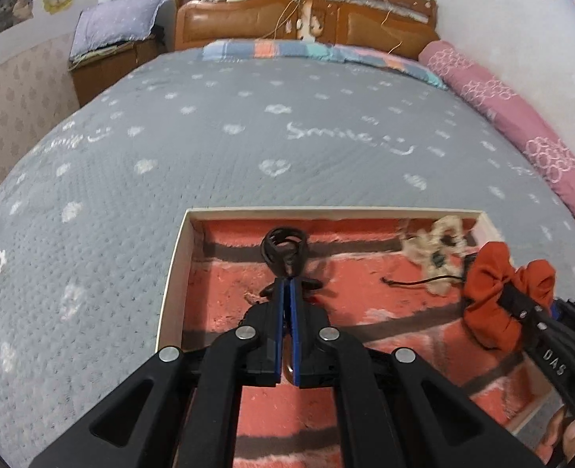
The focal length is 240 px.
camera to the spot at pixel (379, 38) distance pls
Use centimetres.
108.1 centimetres

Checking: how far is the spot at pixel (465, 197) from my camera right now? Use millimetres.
310 millimetres

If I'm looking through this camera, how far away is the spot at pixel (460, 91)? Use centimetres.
84.4 centimetres

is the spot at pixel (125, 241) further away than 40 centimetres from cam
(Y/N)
N

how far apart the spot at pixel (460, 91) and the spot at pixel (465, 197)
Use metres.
1.035 metres

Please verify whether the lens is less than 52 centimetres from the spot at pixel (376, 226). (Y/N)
Y

